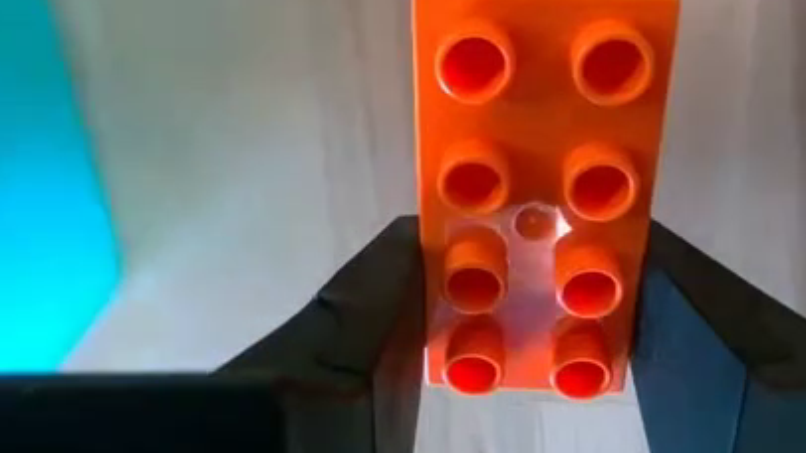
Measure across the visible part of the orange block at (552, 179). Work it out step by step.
Real span ≈ 3.0 cm
Opposite edges: (419, 179), (654, 179)
Apparent span = 654 − 419 = 235 px
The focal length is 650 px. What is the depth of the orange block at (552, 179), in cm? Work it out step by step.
Distance = focal length × real span ÷ apparent span = 650 × 3.0 ÷ 235 = 8.3 cm
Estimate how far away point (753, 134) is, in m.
0.127
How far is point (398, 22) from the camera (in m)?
0.129
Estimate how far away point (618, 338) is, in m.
0.092
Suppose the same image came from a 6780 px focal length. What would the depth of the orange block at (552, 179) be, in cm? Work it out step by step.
Distance = focal length × real span ÷ apparent span = 6780 × 3.0 ÷ 235 = 86.6 cm
